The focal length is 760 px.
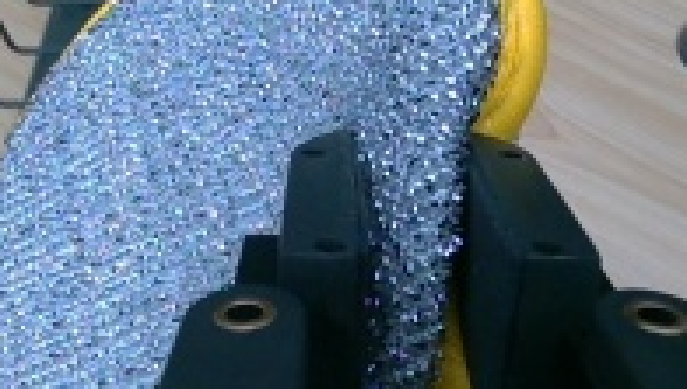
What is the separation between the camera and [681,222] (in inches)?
11.82

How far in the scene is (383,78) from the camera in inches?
4.35

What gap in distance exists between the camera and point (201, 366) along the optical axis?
0.213 ft

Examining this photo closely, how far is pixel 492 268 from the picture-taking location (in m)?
0.082

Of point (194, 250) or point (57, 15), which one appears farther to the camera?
point (57, 15)

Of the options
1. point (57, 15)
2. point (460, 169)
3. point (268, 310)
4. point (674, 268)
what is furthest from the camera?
point (57, 15)

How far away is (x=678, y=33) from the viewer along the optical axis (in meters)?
0.353

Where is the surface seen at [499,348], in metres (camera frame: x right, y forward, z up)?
(0.016, 0.080, -0.016)

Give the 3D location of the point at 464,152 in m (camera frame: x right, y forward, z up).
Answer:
(0.015, 0.098, 0.005)

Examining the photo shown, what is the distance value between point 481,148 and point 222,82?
54 millimetres

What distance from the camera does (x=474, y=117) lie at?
0.334ft

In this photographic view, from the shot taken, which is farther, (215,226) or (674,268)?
(674,268)

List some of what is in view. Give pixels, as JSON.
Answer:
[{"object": "round yellow-rimmed mesh strainer", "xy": [233, 187]}]

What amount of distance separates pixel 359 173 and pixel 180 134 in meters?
0.047

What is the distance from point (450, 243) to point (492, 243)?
0.034 feet

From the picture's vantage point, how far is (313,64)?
122 mm

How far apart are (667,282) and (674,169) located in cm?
5.3

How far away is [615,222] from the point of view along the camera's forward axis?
30.1cm
